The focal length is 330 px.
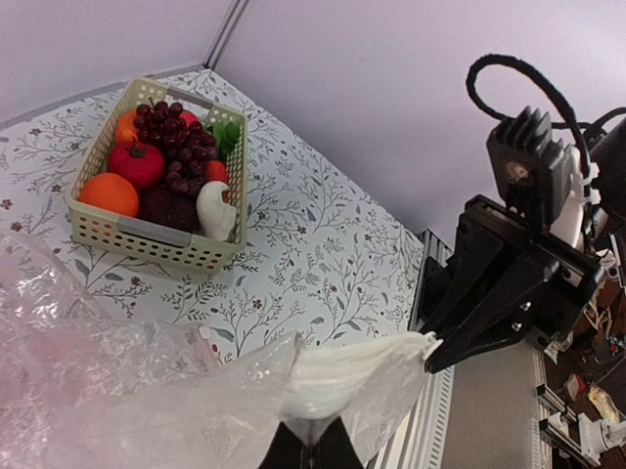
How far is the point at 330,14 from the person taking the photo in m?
0.651

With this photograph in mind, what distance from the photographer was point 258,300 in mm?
435

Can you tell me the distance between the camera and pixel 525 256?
0.155 meters

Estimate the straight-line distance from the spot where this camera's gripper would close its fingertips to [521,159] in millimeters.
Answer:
123

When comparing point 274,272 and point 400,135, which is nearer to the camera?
point 274,272

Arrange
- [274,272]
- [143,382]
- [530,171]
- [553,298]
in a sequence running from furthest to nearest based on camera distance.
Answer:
[274,272], [143,382], [553,298], [530,171]

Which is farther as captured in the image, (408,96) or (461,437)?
(408,96)

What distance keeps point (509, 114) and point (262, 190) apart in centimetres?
55.3

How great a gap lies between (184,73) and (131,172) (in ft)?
1.433

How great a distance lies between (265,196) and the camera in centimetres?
57.3

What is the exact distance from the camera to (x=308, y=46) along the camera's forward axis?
0.710 meters

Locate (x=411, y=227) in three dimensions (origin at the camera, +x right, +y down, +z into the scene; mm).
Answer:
(266, -8, 849)

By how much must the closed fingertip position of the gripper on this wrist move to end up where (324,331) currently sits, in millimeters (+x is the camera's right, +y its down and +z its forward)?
(20, 93, 368)

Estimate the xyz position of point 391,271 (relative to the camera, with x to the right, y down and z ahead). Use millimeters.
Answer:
(161, 81, 642)

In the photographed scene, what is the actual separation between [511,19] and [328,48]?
41.9 centimetres

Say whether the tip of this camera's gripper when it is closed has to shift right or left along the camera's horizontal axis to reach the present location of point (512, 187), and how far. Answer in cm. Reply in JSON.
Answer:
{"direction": "right", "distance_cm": 9.8}

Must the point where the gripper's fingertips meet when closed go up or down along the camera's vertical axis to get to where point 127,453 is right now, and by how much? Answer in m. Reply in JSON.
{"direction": "down", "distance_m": 0.161}

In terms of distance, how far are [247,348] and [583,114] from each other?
2.628 feet

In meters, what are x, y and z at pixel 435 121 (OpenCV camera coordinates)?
(0.284, -0.245, 0.690)

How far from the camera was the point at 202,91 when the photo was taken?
0.675 m

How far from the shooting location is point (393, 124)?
73.2 centimetres

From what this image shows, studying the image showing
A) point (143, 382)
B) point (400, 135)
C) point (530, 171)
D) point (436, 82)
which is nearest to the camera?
point (530, 171)

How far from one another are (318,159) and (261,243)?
0.327 m

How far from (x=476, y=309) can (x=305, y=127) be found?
2.423 ft

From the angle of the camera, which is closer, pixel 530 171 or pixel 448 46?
pixel 530 171

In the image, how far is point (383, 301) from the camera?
1.877 ft

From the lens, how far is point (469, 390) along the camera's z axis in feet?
1.783
